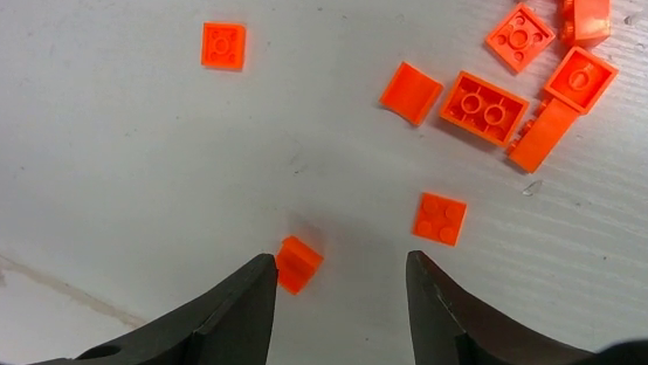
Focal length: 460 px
Prompt: If a visual-servo error is the orange lego at pixel <522, 35>'s pixel position minus the small orange brick at pixel <222, 52>'s, does the x part of that error point left or right?
(1) left (2) right
Response: 2

Prompt: If you subtract the horizontal image position of the orange lego at pixel <522, 35> from that of the small orange brick at pixel <222, 52>, measured from the left edge, is the result positive?
(1) yes (2) no
Response: 2

